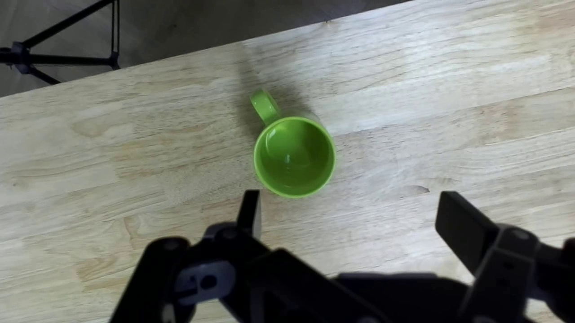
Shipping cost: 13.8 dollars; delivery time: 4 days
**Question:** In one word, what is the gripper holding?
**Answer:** Nothing

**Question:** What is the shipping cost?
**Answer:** 13.8 dollars

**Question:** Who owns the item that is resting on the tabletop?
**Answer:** The photo can't show who owns it.

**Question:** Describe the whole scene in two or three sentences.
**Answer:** A green mug sits on a pale wooden tabletop, seen from above. Black gripper parts show along the bottom of the view. Beyond the table's edge is a dark grey floor with thin black legs or bars in the upper left corner.

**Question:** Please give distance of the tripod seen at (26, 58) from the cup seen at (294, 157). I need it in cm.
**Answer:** 63.5 cm.

